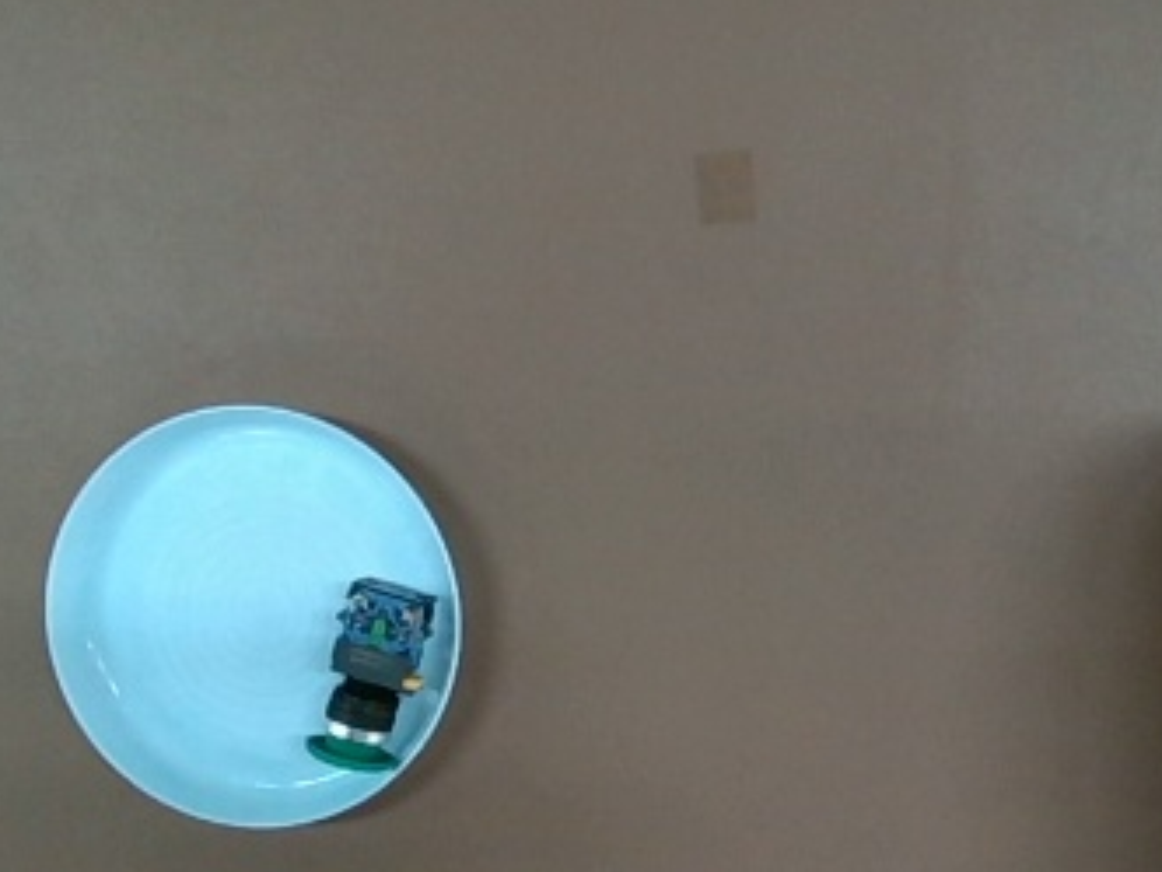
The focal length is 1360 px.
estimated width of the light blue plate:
7.2 inches
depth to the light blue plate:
23.5 inches
